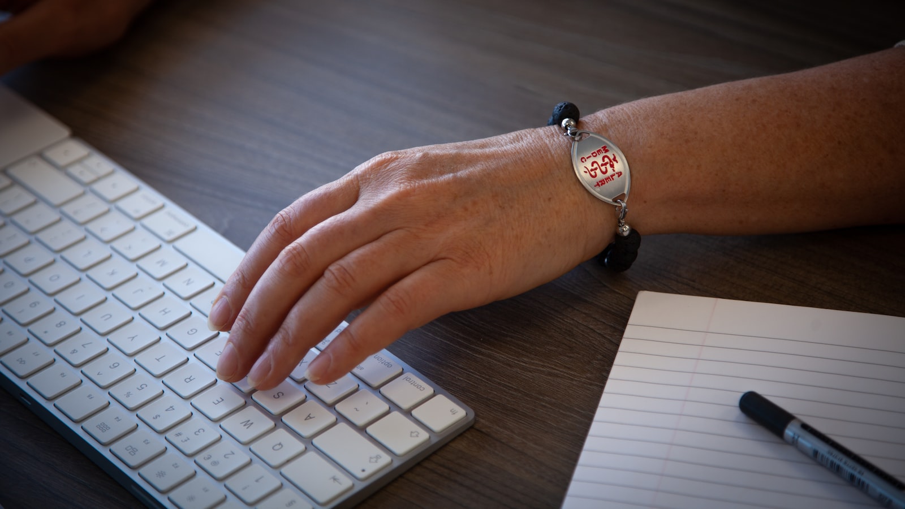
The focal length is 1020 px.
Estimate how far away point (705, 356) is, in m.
0.419
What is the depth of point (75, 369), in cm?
42.9
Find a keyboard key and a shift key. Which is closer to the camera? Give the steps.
Keyboard key: pixel (352, 451), depth ≈ 39.6 cm
Shift key: pixel (45, 181), depth ≈ 51.2 cm
Compare the depths: 39.6 < 51.2
Answer: keyboard key
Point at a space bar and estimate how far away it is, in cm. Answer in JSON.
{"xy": [210, 253], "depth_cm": 47.5}
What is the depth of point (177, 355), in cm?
43.2
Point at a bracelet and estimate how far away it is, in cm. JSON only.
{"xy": [601, 182], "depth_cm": 46.3}
